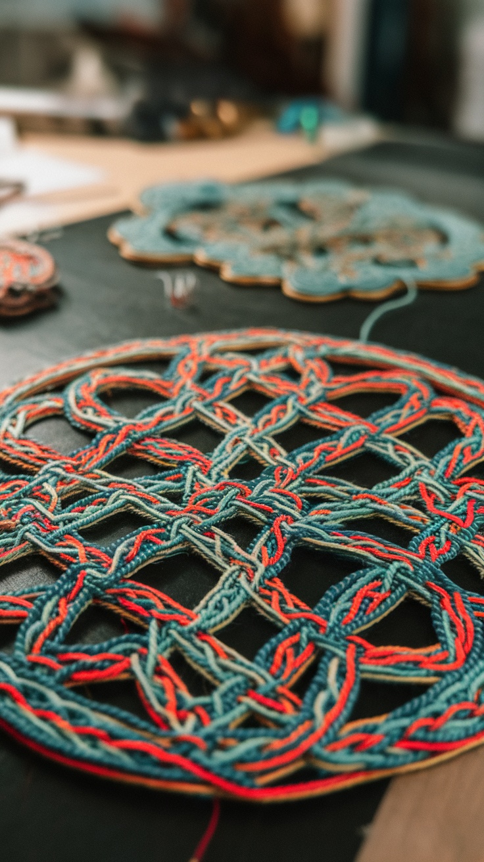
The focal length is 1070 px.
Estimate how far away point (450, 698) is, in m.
0.391
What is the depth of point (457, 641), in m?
0.402
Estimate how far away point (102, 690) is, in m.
0.392
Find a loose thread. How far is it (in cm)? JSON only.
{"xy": [388, 308], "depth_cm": 58.2}
